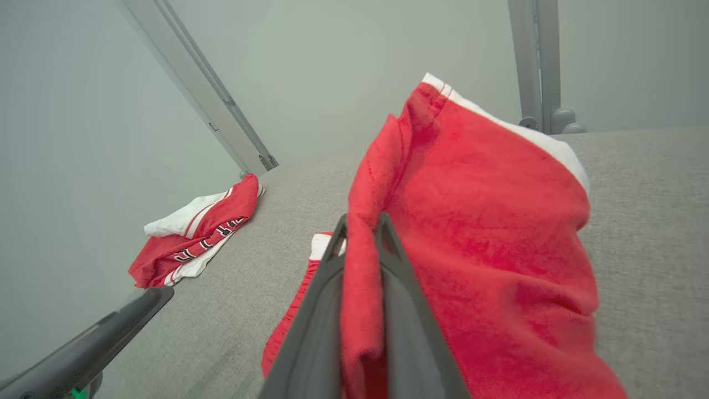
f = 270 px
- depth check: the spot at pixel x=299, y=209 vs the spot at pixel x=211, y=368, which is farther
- The spot at pixel x=299, y=209
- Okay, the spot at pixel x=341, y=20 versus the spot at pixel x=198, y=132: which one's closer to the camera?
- The spot at pixel x=341, y=20
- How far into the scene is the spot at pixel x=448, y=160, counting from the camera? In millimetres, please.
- 139 mm
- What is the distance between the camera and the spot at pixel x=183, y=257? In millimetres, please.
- 408 mm
